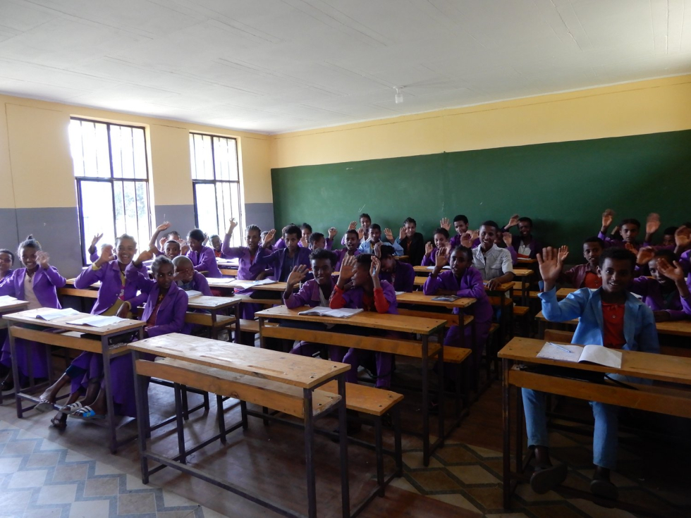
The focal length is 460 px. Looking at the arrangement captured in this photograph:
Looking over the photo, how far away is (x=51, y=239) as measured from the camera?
5898mm

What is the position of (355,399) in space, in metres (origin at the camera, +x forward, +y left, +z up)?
(2.38, -0.05, -0.72)

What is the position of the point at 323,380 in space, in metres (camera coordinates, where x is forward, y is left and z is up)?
(1.93, 0.09, -0.51)

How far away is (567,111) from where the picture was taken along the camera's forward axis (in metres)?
6.37

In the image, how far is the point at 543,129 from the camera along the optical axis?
6562mm

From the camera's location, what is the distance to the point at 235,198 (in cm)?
883

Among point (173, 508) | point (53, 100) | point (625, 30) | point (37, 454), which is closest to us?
point (173, 508)

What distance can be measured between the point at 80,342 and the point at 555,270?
293cm

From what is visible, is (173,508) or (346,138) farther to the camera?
(346,138)

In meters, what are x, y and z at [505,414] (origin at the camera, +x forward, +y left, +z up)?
(2.23, -0.77, -0.74)

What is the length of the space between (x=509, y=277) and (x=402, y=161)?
13.4 feet

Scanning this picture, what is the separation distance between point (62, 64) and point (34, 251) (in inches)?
70.9

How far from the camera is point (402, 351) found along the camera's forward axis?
2682mm

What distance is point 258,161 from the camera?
30.1ft

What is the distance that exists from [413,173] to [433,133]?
0.72 metres

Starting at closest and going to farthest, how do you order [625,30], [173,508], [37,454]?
[173,508]
[37,454]
[625,30]

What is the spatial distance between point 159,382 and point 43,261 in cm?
176

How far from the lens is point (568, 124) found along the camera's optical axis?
6.38 m

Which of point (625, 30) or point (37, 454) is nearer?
point (37, 454)

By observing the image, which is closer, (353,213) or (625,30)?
(625,30)

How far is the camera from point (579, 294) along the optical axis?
2.52 m

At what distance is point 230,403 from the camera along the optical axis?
357 centimetres

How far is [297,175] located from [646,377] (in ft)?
26.0
